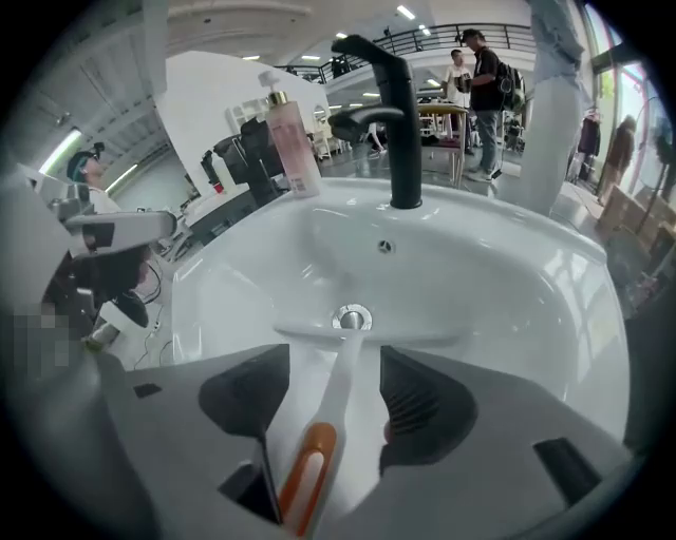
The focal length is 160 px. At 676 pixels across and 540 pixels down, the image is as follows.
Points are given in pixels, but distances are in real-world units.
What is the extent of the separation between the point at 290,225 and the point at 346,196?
0.402 ft

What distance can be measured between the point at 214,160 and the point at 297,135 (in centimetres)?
95.2

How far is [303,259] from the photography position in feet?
1.093

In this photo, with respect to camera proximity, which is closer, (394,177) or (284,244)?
(394,177)

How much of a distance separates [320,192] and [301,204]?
0.048 m

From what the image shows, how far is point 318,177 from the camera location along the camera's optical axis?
305mm

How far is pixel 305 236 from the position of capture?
12.44 inches

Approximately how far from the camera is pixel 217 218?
77.5 centimetres

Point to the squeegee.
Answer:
[341,385]

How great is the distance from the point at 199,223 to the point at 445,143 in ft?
5.590

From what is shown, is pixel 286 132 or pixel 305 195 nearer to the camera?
pixel 286 132

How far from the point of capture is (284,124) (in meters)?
0.218

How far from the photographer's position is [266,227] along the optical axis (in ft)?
0.993

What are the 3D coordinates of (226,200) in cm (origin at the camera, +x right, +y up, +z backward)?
(-63.7, 38.5, -77.5)

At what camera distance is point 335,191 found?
0.974 feet

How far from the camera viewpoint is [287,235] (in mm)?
311

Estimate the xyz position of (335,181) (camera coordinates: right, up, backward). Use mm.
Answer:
(-5, 186, -322)
